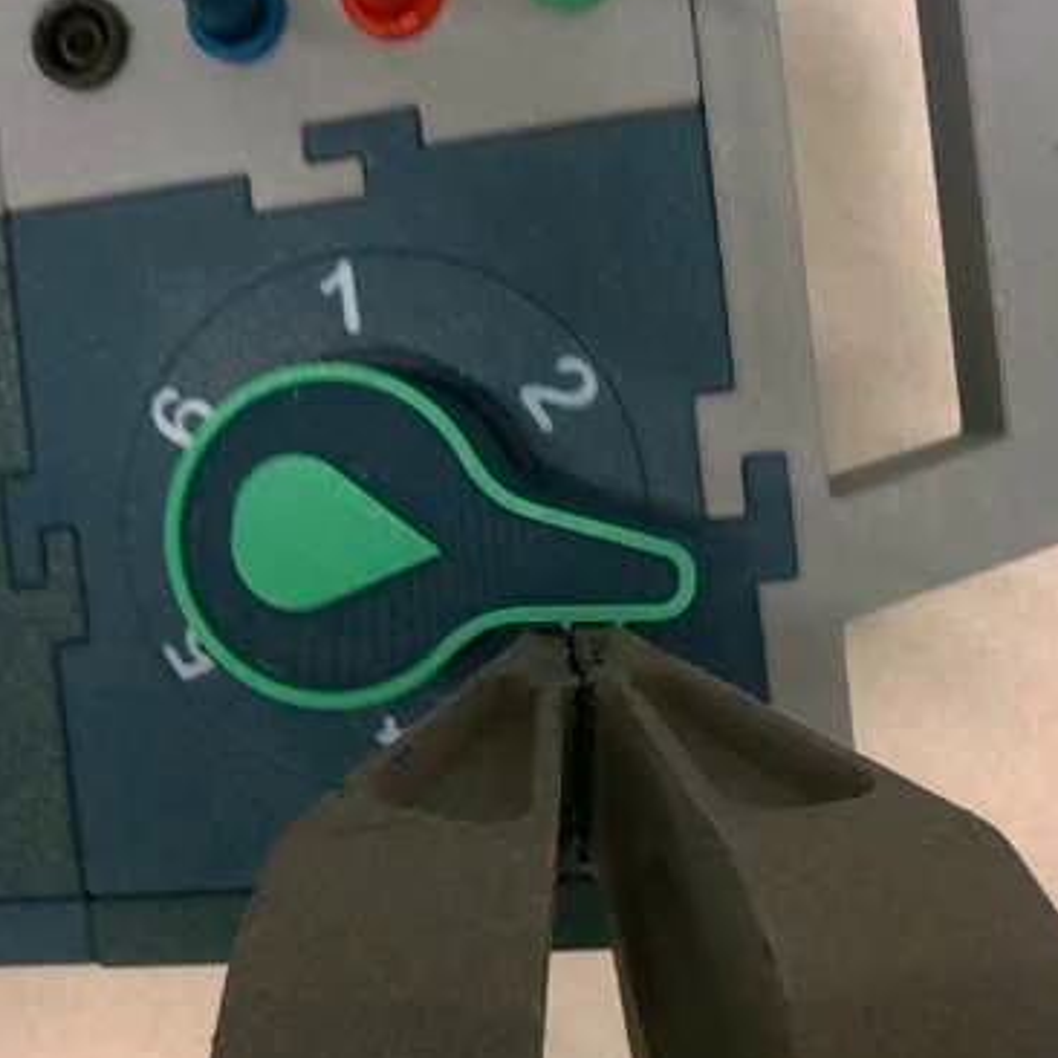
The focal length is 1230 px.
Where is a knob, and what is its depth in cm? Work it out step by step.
Position in the image: (336, 547)
Edges: (373, 368), (457, 654)
Span in the image = √((457 - 373)² + (654 - 368)²) = 298 px
Actual span ≈ 3.5 cm
Depth = focal length × actual span / span in the image = 1230 × 3.5 / 298 = 14.4 cm
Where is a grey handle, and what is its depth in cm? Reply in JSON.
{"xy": [1016, 192], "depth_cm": 15.0}
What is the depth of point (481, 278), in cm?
16.2
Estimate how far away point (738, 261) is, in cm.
15.6
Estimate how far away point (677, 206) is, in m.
0.157
